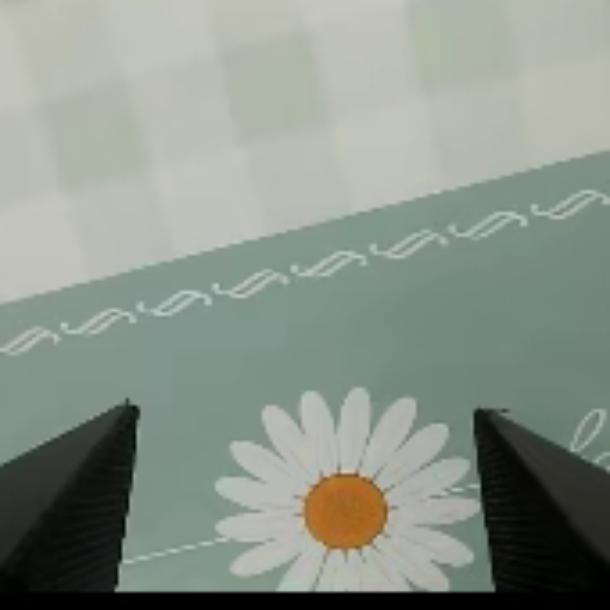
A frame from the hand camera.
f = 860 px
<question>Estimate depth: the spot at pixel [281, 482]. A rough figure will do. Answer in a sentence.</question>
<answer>It's 39 centimeters away.</answer>
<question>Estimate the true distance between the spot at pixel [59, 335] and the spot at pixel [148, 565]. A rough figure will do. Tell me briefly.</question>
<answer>Best guess: 12 centimeters.</answer>
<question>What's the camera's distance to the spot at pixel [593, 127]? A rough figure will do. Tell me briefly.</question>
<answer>35 centimeters or so.</answer>
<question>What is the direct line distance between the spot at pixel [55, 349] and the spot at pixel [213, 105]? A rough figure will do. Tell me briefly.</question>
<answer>~13 centimeters</answer>
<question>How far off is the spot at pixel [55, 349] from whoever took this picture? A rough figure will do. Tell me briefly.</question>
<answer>Looks like 38 centimeters.</answer>
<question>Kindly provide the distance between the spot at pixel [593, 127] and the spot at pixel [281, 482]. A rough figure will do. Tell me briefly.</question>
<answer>Just about 20 centimeters.</answer>
